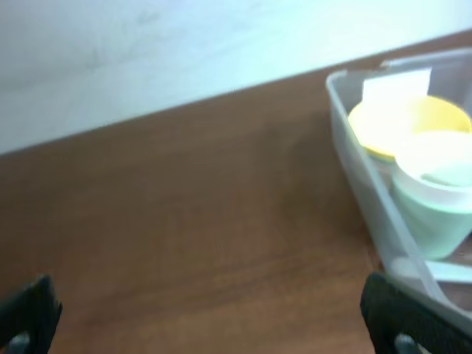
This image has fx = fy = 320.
From the tips of the fingers, how far forward along the approach axis is the yellow bowl at (x=385, y=122) in mm?
~297 mm
Determine whether the green cup is positioned to the right of the gripper in the frame.
yes
Could you estimate how far the white bowl at (x=453, y=167) is from the fingertips of the gripper in mm?
~259 mm
Quick check: fingertips to the green cup, along the approach axis, how far in mm?
~146 mm
